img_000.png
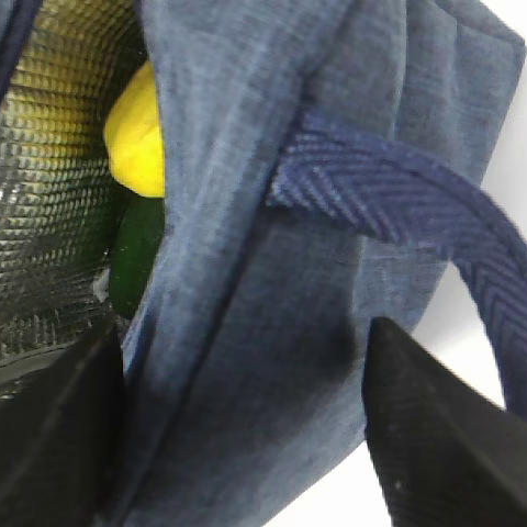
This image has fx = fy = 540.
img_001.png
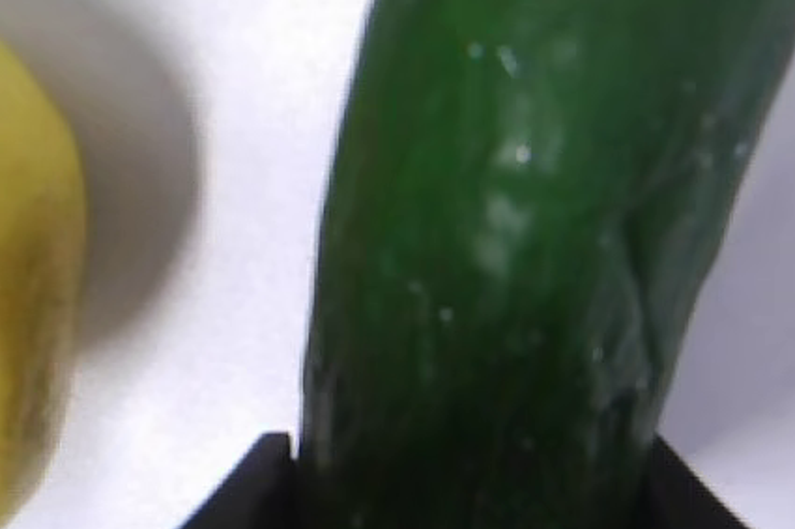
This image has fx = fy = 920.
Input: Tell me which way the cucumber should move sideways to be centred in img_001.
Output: left
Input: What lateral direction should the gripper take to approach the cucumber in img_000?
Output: left
